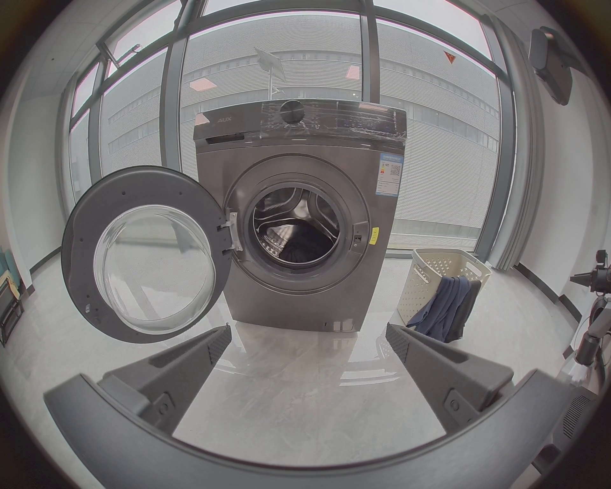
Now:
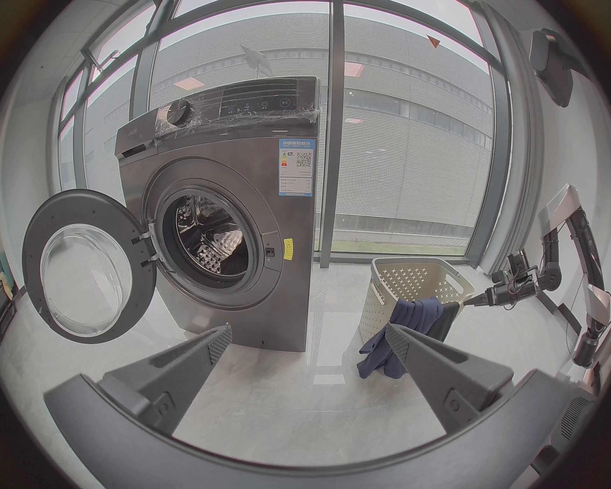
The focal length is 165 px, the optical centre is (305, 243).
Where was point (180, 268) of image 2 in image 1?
[257, 257]
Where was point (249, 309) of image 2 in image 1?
[325, 291]
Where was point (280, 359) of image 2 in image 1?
[338, 340]
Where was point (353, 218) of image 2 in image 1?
hidden
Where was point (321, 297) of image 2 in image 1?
hidden
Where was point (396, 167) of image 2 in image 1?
[418, 172]
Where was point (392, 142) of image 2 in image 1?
[415, 150]
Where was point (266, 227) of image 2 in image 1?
[359, 218]
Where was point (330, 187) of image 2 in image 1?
hidden
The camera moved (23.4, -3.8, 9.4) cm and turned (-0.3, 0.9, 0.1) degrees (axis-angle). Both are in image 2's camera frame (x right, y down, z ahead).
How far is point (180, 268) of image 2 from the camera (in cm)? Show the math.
In image 1: (257, 257)
Lens distortion: too large to triangulate
Estimated depth ≈ 44.8 cm
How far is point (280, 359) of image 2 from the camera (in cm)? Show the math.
In image 1: (338, 340)
Lens distortion: too large to triangulate
Estimated depth ≈ 56.5 cm
